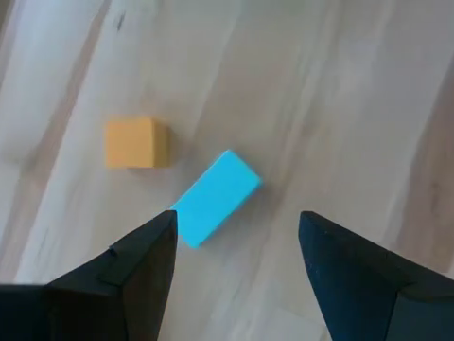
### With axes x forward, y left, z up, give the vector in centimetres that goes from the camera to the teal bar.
(18.5, 0.1, -1.4)

